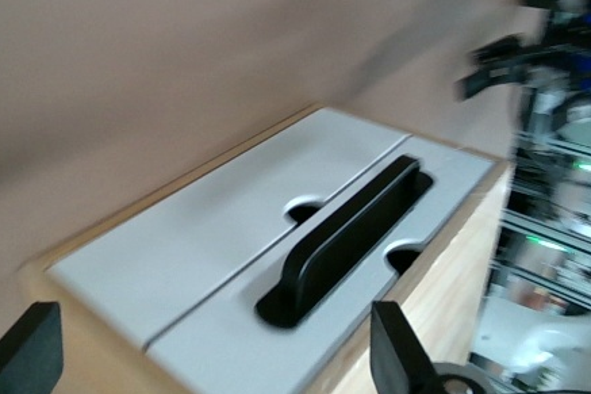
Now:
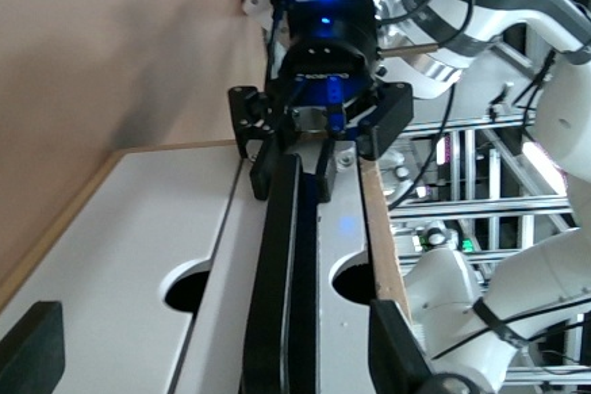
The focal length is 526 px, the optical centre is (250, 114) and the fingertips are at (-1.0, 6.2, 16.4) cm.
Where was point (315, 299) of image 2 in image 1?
[366, 253]
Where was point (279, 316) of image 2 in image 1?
[320, 241]
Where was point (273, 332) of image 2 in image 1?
[310, 247]
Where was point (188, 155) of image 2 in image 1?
[364, 126]
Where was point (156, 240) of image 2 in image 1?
[304, 174]
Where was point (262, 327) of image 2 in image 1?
[312, 241]
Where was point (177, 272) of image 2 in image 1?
[303, 199]
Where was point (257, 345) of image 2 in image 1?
[299, 250]
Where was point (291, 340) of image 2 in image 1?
[326, 260]
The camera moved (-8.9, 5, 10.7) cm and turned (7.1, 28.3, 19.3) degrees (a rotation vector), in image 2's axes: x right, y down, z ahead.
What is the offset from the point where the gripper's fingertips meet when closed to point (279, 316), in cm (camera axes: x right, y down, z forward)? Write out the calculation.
Match in image 1: (320, 241)
Lens distortion: small
Corrected for the turn = (320, 241) rotated by (-7.1, -28.3, -19.3) degrees = (109, 332)
Shift in x = 109 - 279 = -170 px
Pixels from centre = 109 - 250 = -141 px
Depth = (focal length * move right - pixels from centre * move ahead) / shift = (526 * (-8.9) - (-141) * 10.7) / (-170) = (-4681.4 - (-1508.7)) / (-170) = -3172.7 / (-170) = 18.7 cm
Right of the camera = (x - centre x) * depth / focal length = (279 - 250) * 18.7 / 526 = 1.0 cm
Down from the camera = (y - centre y) * depth / focal length = (316 - 114) * 18.7 / 526 = 7.2 cm
From the fingertips = (right, down, depth) - fingertips = (1.0, 7.2, 18.7) - (-1.0, 6.2, 16.4) = (2.0, 1.0, 2.3) cm
Between the fingers? no
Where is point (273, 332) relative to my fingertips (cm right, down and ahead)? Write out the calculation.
Match in image 1: (310, 247)
Lens distortion: small
Corrected for the turn = (310, 247) rotated by (-7.1, -28.3, -19.3) degrees = (100, 343)
Shift in x = 100 - 273 = -173 px
Pixels from centre = 100 - 250 = -150 px
Depth = (focal length * move right - pixels from centre * move ahead) / shift = (526 * (-8.9) - (-150) * 10.7) / (-173) = (-4681.4 - (-1605)) / (-173) = -3076.4 / (-173) = 17.8 cm
Right of the camera = (x - centre x) * depth / focal length = (273 - 250) * 17.8 / 526 = 0.8 cm
Down from the camera = (y - centre y) * depth / focal length = (332 - 114) * 17.8 / 526 = 7.4 cm
From the fingertips = (right, down, depth) - fingertips = (0.8, 7.4, 17.8) - (-1.0, 6.2, 16.4) = (1.8, 1.2, 1.4) cm
Between the fingers? maybe
